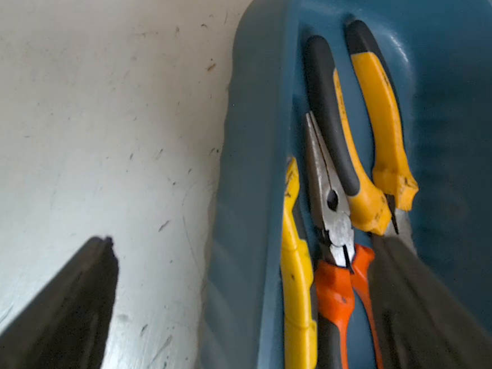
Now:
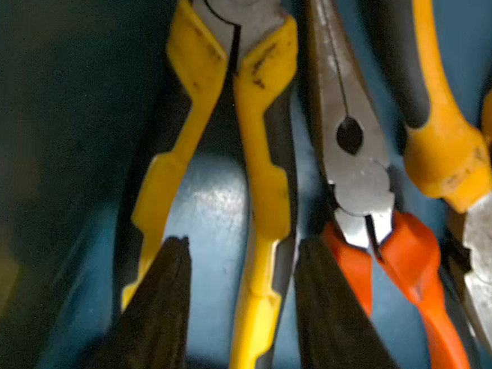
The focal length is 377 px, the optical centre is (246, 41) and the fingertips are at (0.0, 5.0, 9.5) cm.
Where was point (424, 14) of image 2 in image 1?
[348, 138]
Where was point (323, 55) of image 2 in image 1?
[317, 158]
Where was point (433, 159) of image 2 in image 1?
[365, 209]
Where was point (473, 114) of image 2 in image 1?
[370, 182]
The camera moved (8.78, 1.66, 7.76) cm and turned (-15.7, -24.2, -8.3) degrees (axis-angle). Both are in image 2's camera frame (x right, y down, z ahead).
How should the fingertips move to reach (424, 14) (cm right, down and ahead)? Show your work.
Match in image 1: (348, 138)
Lens distortion: small
Without the rotation = (348, 138) rotated by (15.7, 24.2, 8.3) degrees = (533, 70)
Shift in x = 533 - 424 = 109 px
Pixels from centre = 533 - 246 = 287 px
Depth = (focal length · move right - pixels from centre · move ahead) / shift = (377 · 8.78 - 287 · 7.76) / 109 = (3310.06 - 2227.12) / 109 = 1082.94 / 109 = 9.9 cm
Right of the camera = (x - centre x) · depth / focal length = (424 - 246) · 9.9 / 377 = 4.7 cm
Down from the camera = (y - centre y) · depth / focal length = (14 - 41) · 9.9 / 377 = -0.7 cm
From the fingertips = (right, down, depth) - fingertips = (4.7, -0.7, 9.9) - (0.0, 5.0, 9.5) = (4.7, -5.7, 0.4) cm
Between the fingers? no
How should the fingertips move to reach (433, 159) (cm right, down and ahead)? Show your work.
Match in image 1: (365, 209)
Lens distortion: small
Without the rotation = (365, 209) rotated by (15.7, 24.2, 8.3) degrees = (532, 149)
Shift in x = 532 - 433 = 99 px
Pixels from centre = 532 - 246 = 286 px
Depth = (focal length · move right - pixels from centre · move ahead) / shift = (377 · 8.78 - 286 · 7.76) / 99 = (3310.06 - 2219.36) / 99 = 1090.7 / 99 = 11.0 cm
Right of the camera ≈ 5.5 cm
Down from the camera ≈ 3.2 cm
From the fingertips = (right, down, depth) - fingertips = (5.5, 3.2, 11.0) - (0.0, 5.0, 9.5) = (5.5, -1.8, 1.5) cm
Between the fingers? no
